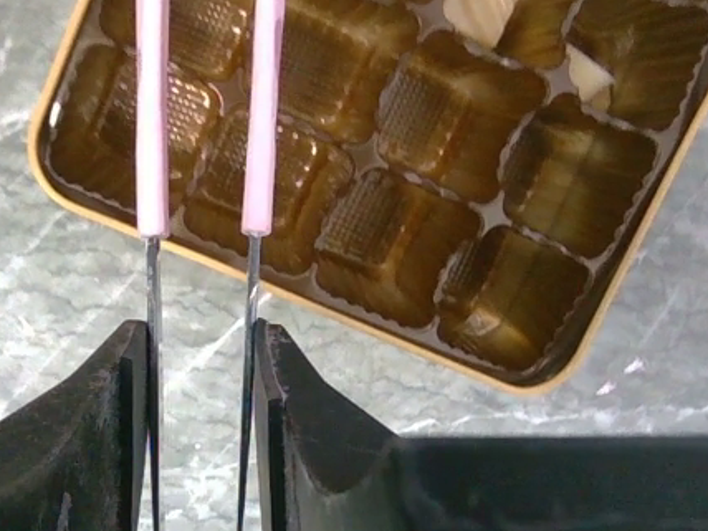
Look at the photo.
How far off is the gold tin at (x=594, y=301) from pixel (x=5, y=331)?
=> They're about 20.2cm apart.
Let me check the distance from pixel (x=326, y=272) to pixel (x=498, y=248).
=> Roughly 5.9cm.
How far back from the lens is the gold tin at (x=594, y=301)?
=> I'd estimate 23.9cm.
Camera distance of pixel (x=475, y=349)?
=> Close to 25.1cm.
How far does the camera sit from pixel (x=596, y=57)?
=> It's about 26.1cm away.
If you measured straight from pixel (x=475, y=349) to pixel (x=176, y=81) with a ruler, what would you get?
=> About 13.5cm, straight-line.
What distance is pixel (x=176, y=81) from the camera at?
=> Estimated at 23.5cm.
